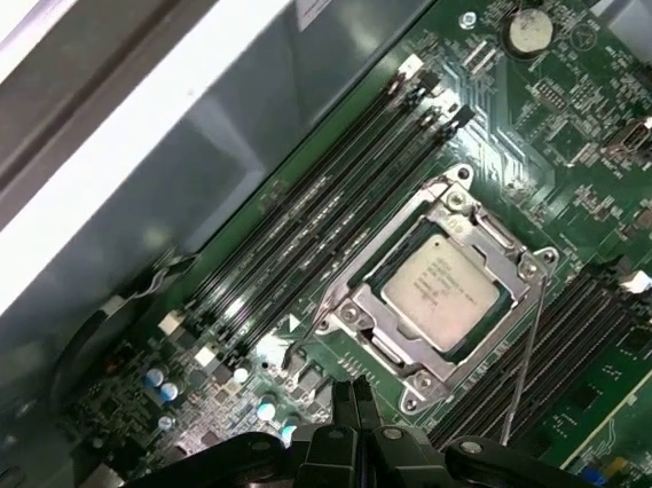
* **camera depth of the green circuit board at x=581, y=144:** 20.8 centimetres
* **camera depth of the cpu cover at x=359, y=308:** 20.2 centimetres
* **camera depth of point x=328, y=429:** 11.1 centimetres
* **camera depth of point x=172, y=440:** 20.9 centimetres
* **camera depth of point x=589, y=265:** 20.7 centimetres
* **camera depth of point x=203, y=387:** 20.8 centimetres
* **point x=605, y=315 depth value:** 20.6 centimetres
